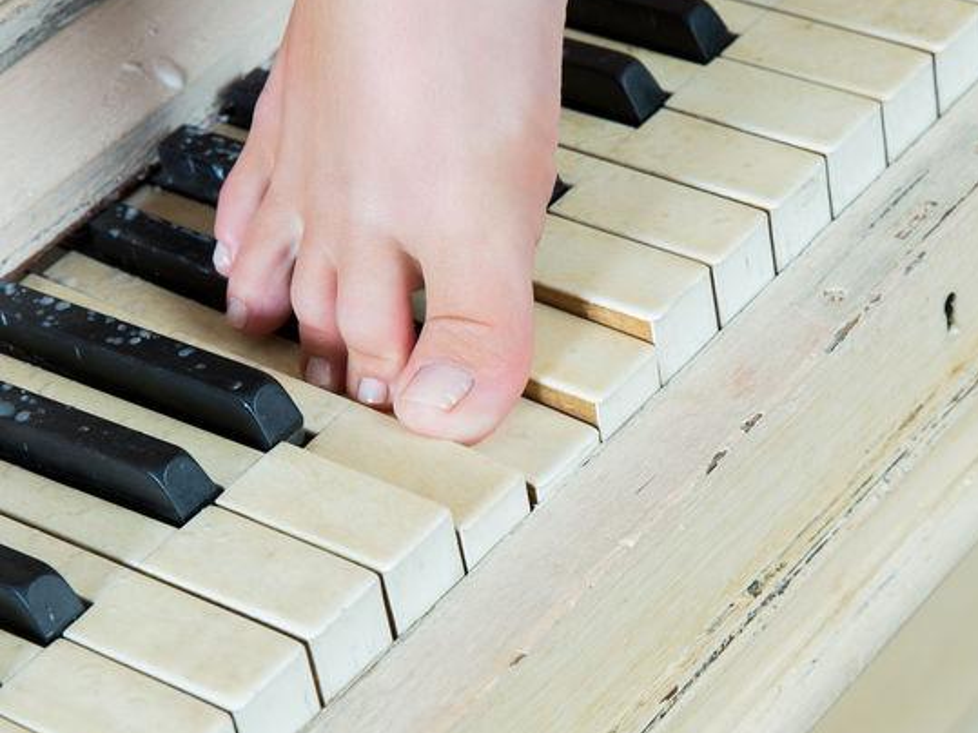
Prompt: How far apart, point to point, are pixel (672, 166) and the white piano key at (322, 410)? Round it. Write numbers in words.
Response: eleven centimetres

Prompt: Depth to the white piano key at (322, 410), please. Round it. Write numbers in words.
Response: eighty-four centimetres

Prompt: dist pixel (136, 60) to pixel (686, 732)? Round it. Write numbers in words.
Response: twenty-four centimetres

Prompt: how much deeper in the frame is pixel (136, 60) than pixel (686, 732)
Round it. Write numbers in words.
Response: twelve centimetres

